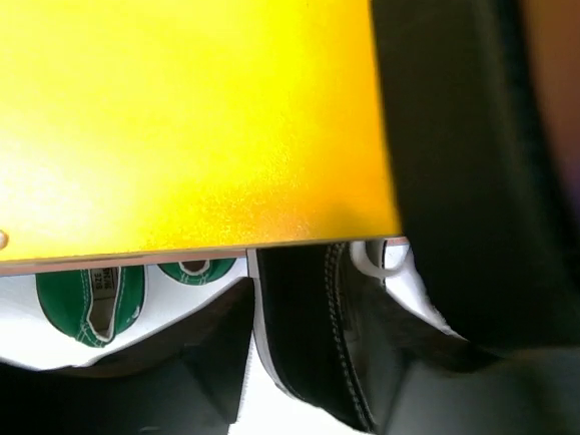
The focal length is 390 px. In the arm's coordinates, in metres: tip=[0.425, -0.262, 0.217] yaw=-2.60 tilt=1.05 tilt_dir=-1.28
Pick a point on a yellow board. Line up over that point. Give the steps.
Yellow board: at (170, 122)
Spot straight below the gripper: (308, 285)
Gap right in the picture ≈ -0.053 m
Gap up in the picture ≈ 0.027 m
Picture right, in the arm's axes = (cos(yaw), sin(yaw)) = (cos(-2.60), sin(-2.60)) = (-0.857, -0.516)
Picture up, in the arm's axes = (-sin(yaw), cos(yaw)) = (0.516, -0.857)
Move = gap right × picture right + gap up × picture up = -0.053 × (-0.857, -0.516) + 0.027 × (0.516, -0.857) = (0.059, 0.004) m
Goal = tip + move = (0.425, -0.262) + (0.059, 0.004) = (0.484, -0.258) m
Length of the move = √(0.059² + 0.004²) = 0.059 m
Lined up to begin with (within 0.02 m)? 0.059 ≥ 0.02, so no
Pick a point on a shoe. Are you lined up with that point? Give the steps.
Shoe: at (92, 305)
Spot straight below the gripper: (308, 285)
Gap right in the picture ≈ -0.088 m
Gap up in the picture ≈ -0.011 m
Picture right, in the arm's axes = (cos(yaw), sin(yaw)) = (cos(-2.60), sin(-2.60)) = (-0.857, -0.516)
Picture up, in the arm's axes = (-sin(yaw), cos(yaw)) = (0.516, -0.857)
Move = gap right × picture right + gap up × picture up = -0.088 × (-0.857, -0.516) + (-0.011) × (0.516, -0.857) = (0.070, 0.055) m
Goal = tip + move = (0.425, -0.262) + (0.070, 0.055) = (0.495, -0.207) m
Length of the move = √(0.070² + 0.055²) = 0.089 m
Lined up (within 0.02 m)? 0.089 ≥ 0.02, so no
